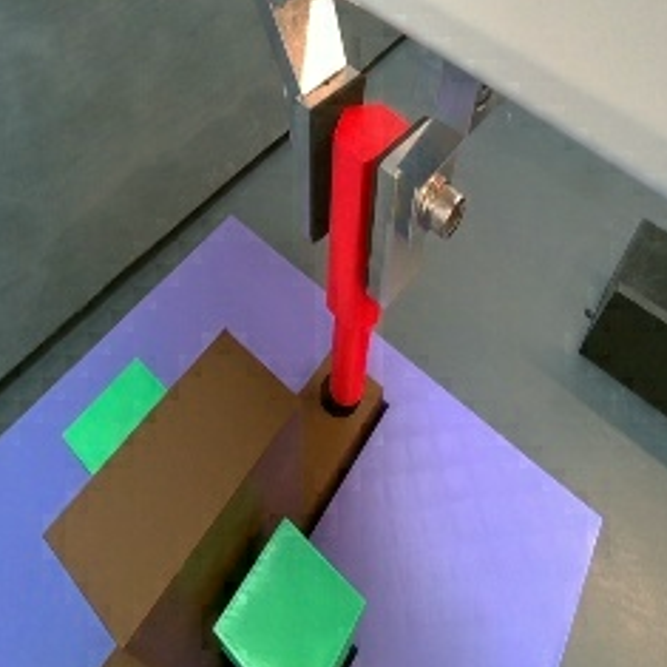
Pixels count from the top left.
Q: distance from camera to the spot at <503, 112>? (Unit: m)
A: 0.440 m
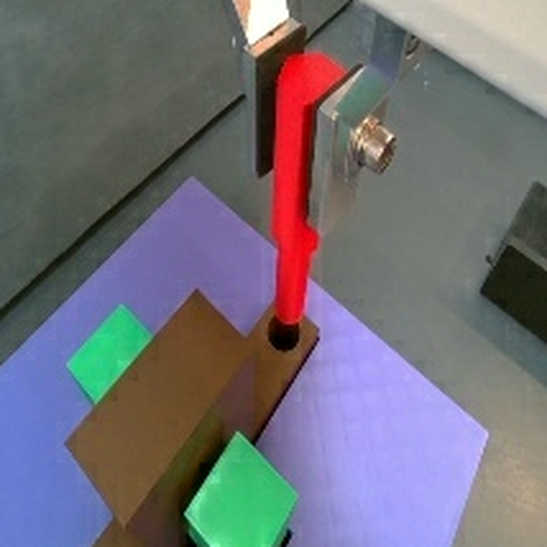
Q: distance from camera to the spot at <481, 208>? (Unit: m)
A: 0.372 m
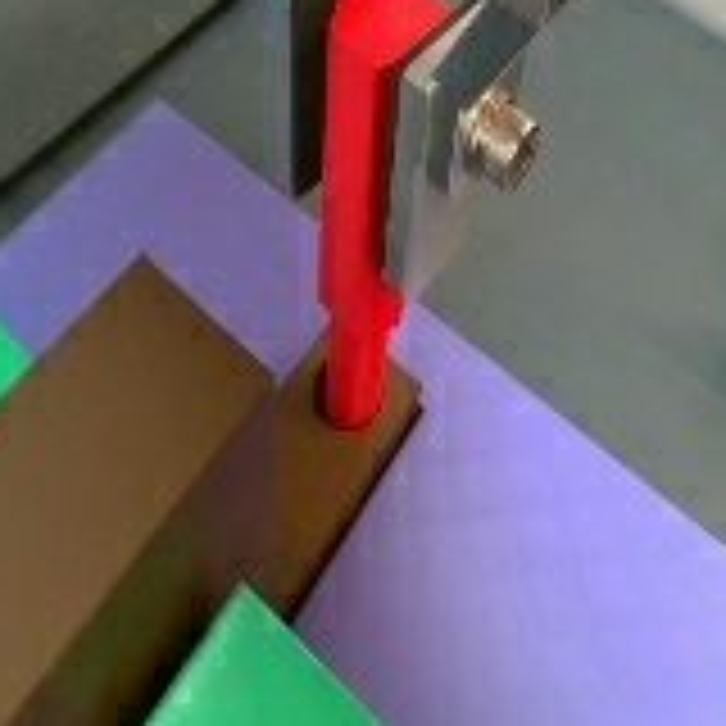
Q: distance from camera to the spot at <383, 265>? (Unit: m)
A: 0.151 m
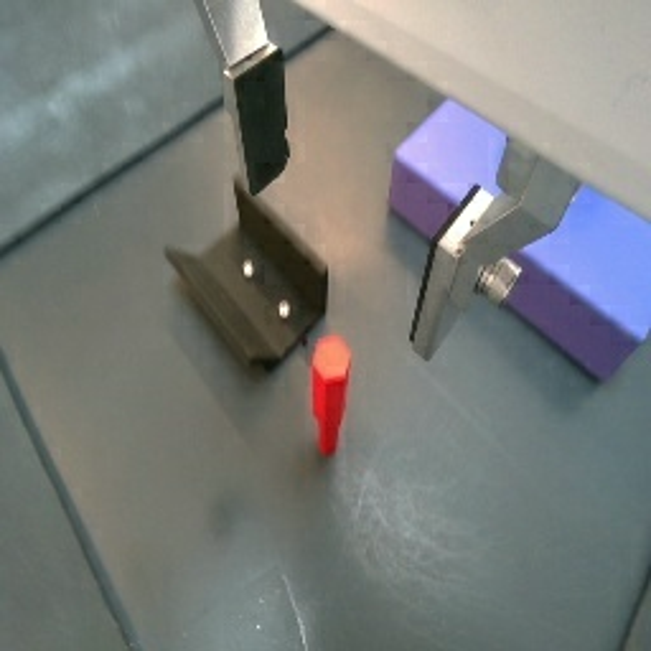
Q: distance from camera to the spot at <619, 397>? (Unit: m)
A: 0.325 m
